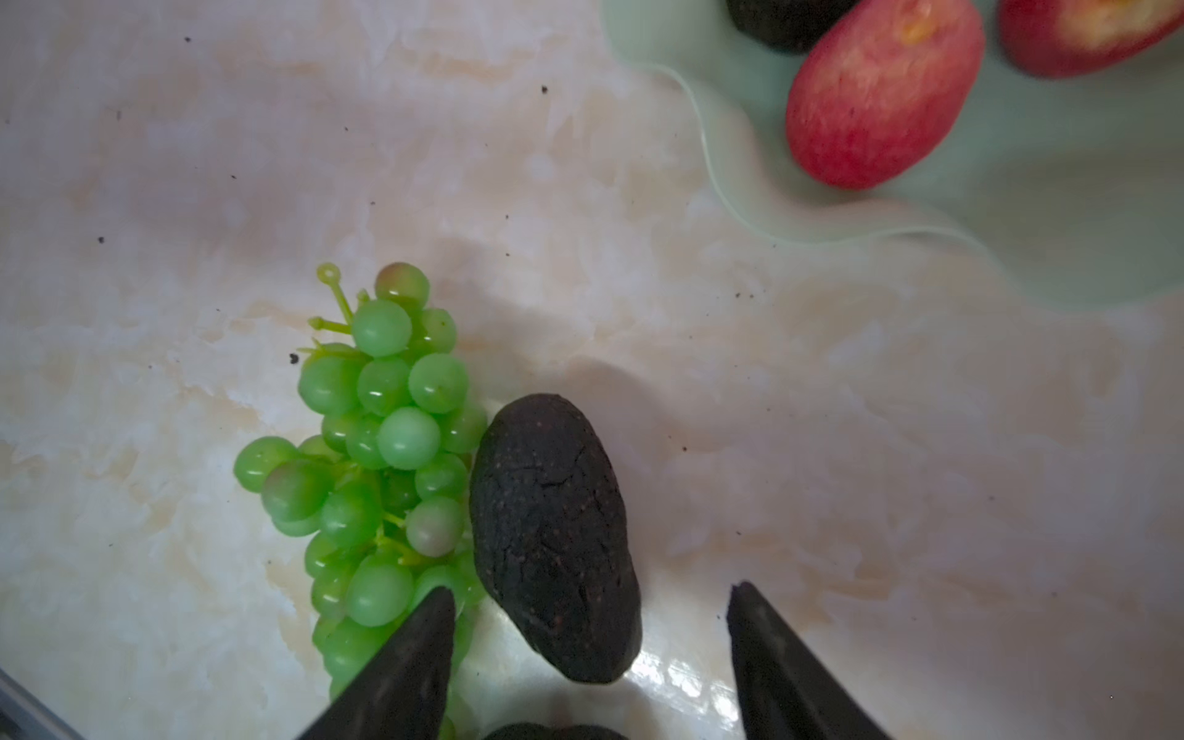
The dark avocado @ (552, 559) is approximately 1.9 inches in width.
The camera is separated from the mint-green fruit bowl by 5.9 inches.
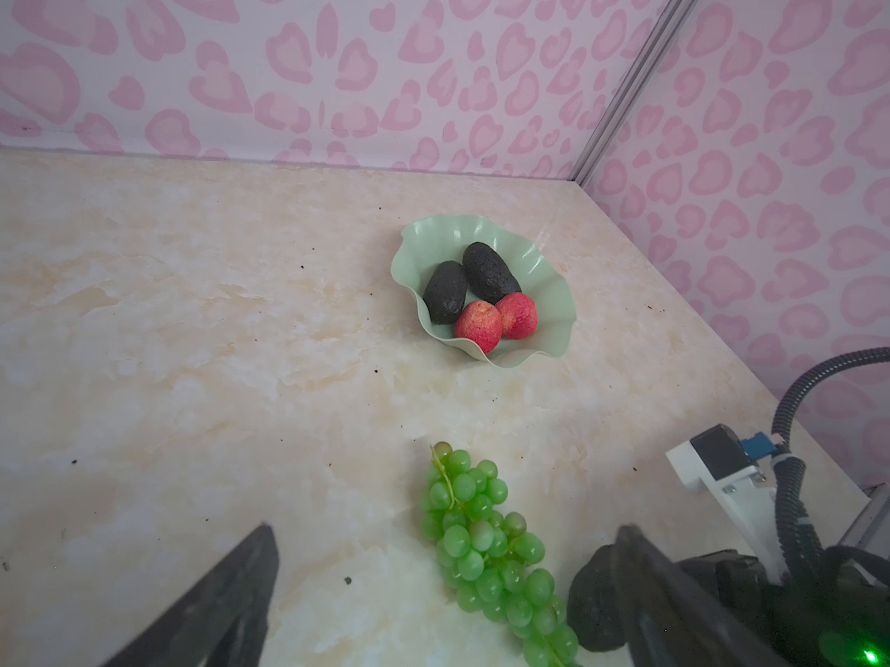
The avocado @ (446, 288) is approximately 1.8 inches in width.
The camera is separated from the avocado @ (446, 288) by 16.6 inches.
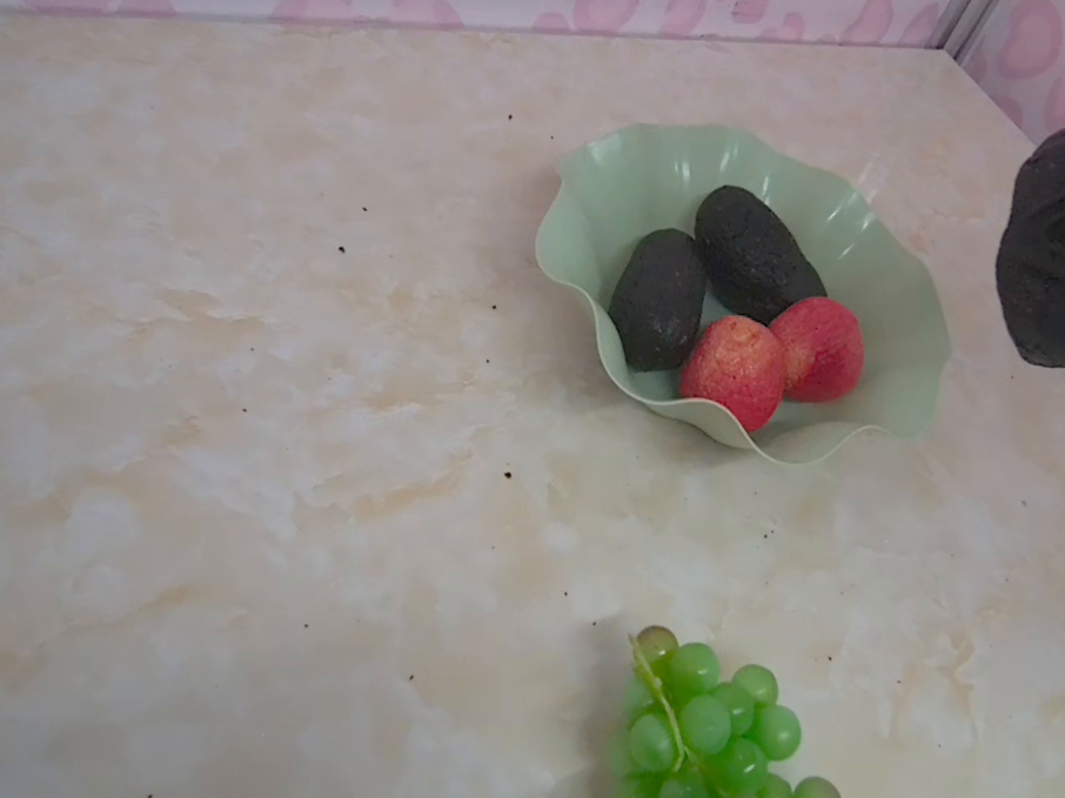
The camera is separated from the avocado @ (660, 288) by 15.9 inches.
